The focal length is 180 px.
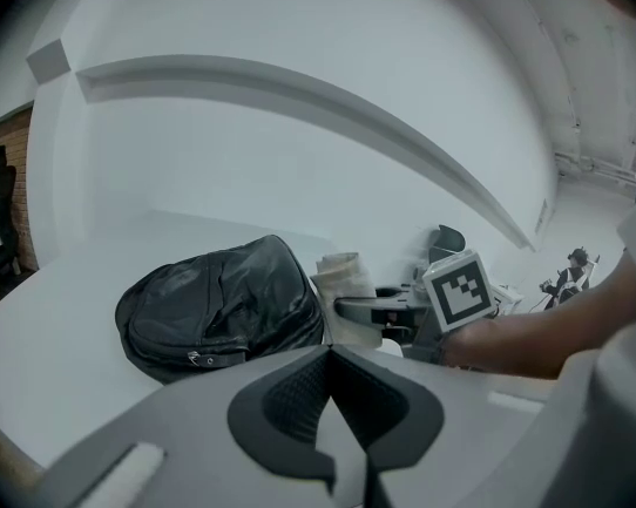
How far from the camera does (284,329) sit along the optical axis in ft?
0.62

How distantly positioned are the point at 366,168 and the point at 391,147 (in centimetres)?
20.6

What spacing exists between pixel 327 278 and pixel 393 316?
99 mm

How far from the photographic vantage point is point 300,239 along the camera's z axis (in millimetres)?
884

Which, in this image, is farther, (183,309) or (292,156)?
(292,156)

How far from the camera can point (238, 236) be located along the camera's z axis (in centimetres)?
70.7

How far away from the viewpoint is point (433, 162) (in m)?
0.97

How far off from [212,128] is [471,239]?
211.3cm

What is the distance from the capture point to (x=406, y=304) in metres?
0.18

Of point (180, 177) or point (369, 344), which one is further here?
point (180, 177)

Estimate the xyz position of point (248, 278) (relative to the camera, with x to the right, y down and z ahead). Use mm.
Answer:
(-102, 35, 251)

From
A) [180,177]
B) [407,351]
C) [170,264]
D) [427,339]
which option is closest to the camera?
[427,339]

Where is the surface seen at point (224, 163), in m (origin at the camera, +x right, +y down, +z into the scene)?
(-0.448, -0.432, 0.757)

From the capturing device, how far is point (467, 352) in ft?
0.47

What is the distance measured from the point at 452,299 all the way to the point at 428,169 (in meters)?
1.20

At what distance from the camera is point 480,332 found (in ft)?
0.46

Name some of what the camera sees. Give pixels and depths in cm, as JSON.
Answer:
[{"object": "cloth", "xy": [344, 278], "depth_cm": 23.2}, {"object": "backpack", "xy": [223, 306], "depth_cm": 22.8}]

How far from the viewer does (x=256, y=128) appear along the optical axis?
0.73m
